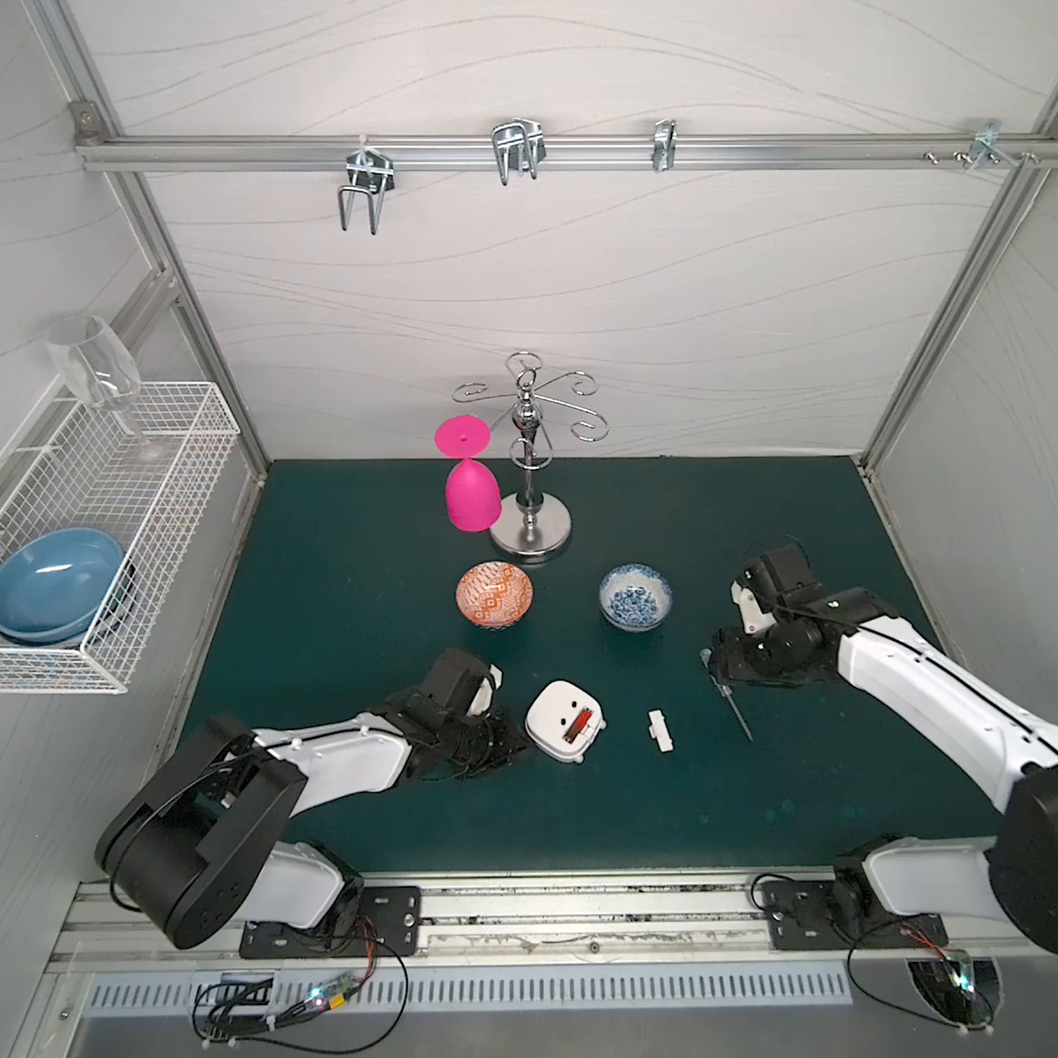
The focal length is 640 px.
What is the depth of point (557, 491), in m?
1.166
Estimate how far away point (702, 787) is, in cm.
85.4
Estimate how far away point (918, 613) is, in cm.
103.5
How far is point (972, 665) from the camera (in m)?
1.007
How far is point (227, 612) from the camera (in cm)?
103.0
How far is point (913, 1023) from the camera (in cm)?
69.4
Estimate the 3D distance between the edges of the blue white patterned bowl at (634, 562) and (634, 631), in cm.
10.7
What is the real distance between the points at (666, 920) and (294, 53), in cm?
111.3
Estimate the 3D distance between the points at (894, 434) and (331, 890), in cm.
115.1
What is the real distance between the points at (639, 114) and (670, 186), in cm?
10.3
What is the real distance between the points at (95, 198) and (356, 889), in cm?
87.7
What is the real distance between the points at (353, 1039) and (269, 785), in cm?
42.6
